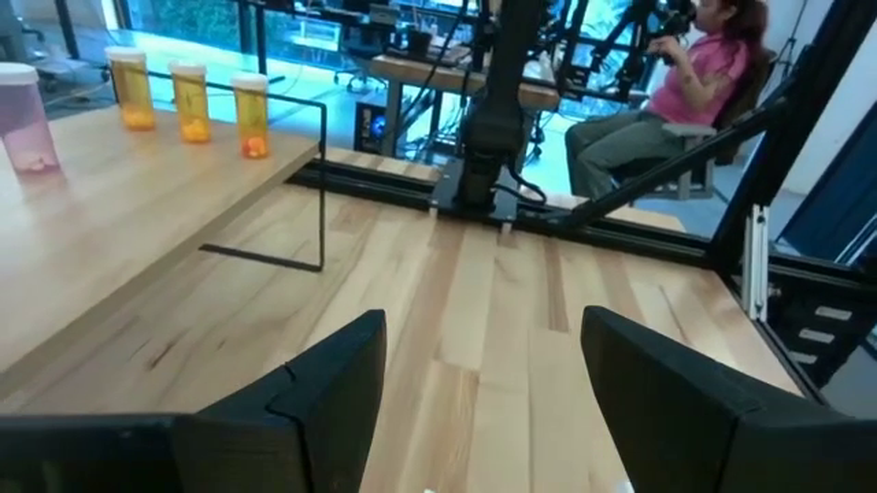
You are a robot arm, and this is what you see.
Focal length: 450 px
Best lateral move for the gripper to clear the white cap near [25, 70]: right.
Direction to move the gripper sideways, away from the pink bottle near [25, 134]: right.
